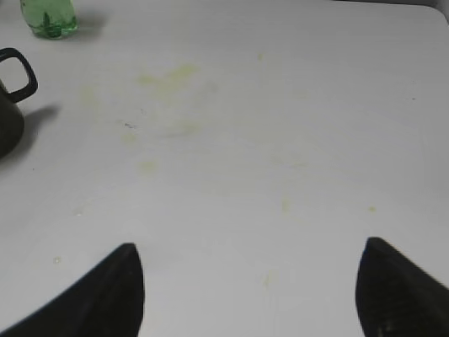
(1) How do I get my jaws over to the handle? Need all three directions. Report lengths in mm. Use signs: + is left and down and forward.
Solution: (224, -25, 310)
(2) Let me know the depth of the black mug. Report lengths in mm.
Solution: 391
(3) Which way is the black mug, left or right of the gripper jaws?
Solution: left
